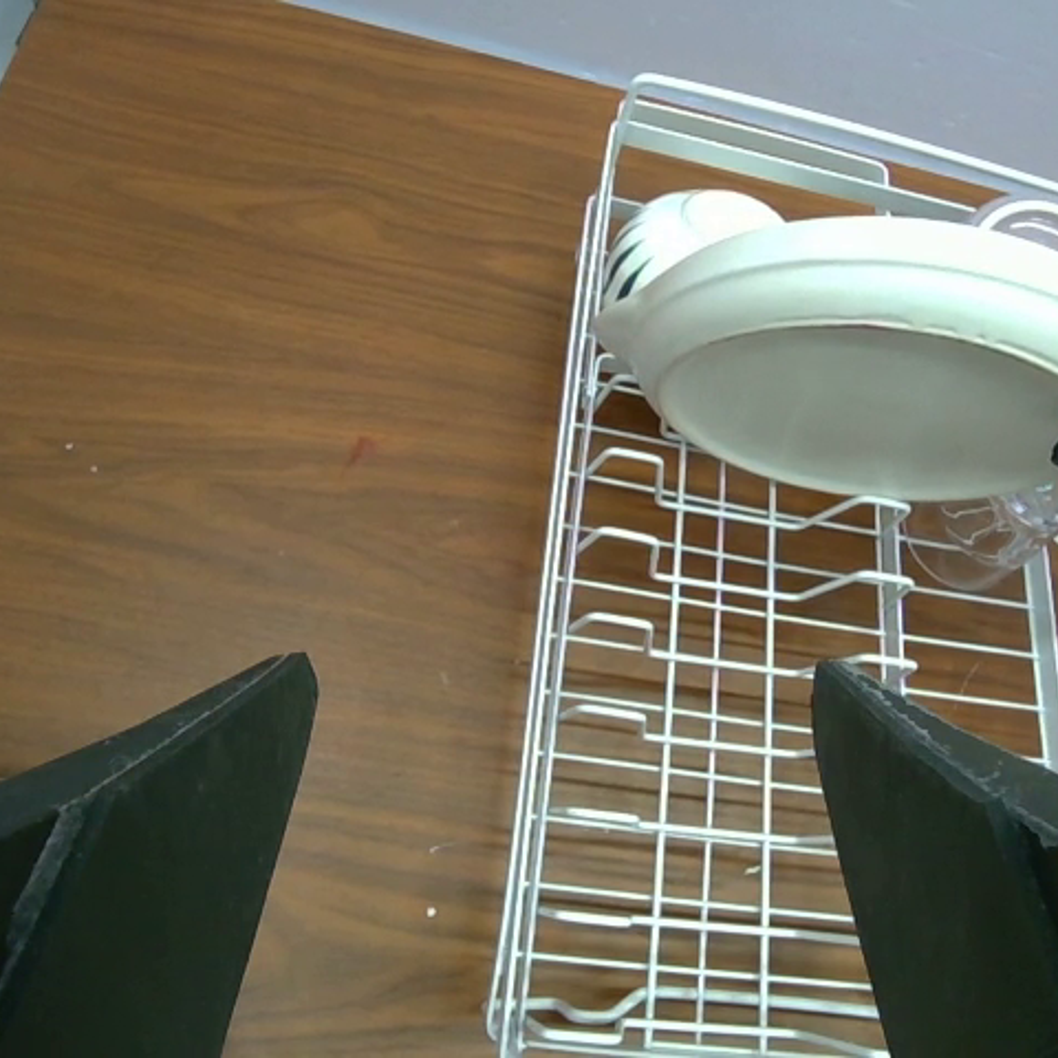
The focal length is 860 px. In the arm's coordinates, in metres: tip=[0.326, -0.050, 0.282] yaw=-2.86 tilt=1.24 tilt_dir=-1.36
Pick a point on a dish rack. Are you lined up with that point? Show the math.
Dish rack: at (677, 915)
Going straight down, the gripper lands at: (466, 808)
Offset right in the picture: about 0.099 m
Offset up in the picture: about -0.046 m
Picture right, in the arm's axes = (cos(yaw), sin(yaw)) = (cos(-2.86), sin(-2.86)) = (-0.961, -0.278)
Picture up, in the arm's axes = (-sin(yaw), cos(yaw)) = (0.278, -0.961)
Move = offset right * picture right + offset up * picture up = 0.099 * (-0.961, -0.278) + (-0.046) * (0.278, -0.961) = (-0.108, 0.017) m
New position = tip + move = (0.326, -0.050) + (-0.108, 0.017) = (0.218, -0.033) m
Length of the move = sqrt((-0.108)^2 + 0.017^2) = 0.109 m
Lined up (within 0.02 m)? 0.109 >= 0.02, so no
